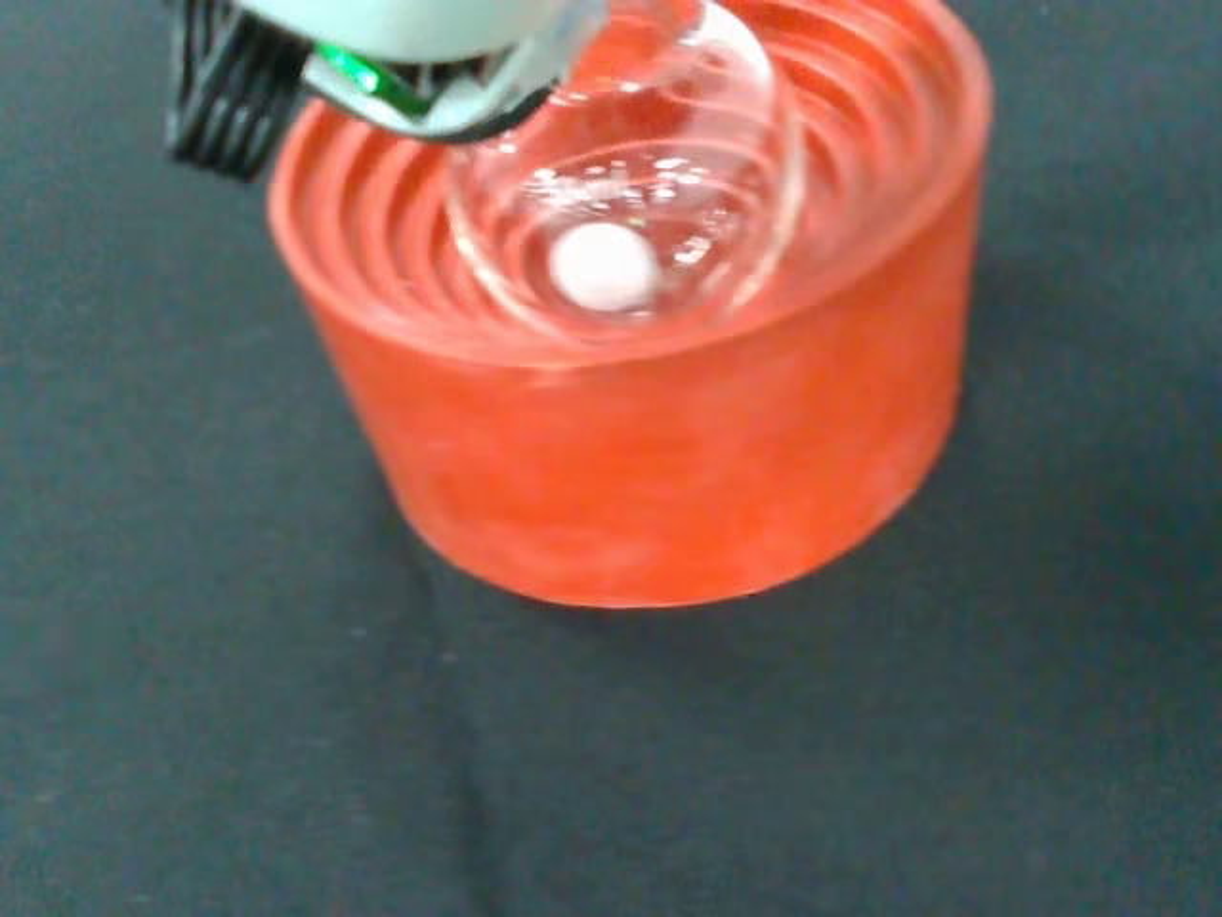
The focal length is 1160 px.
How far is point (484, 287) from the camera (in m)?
0.16
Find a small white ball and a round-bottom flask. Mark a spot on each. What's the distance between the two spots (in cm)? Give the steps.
Small white ball: pixel (604, 266), depth ≈ 14.7 cm
Round-bottom flask: pixel (638, 205), depth ≈ 15.0 cm
Offset across the image ≈ 0.9 cm
Depth offset = 15.0 − 14.7 = 0.3 cm
Distance = √(offset across the image² + depth offset²) = √(0.9² + 0.3²) = 0.9 cm
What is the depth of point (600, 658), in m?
0.16
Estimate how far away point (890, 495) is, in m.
0.16
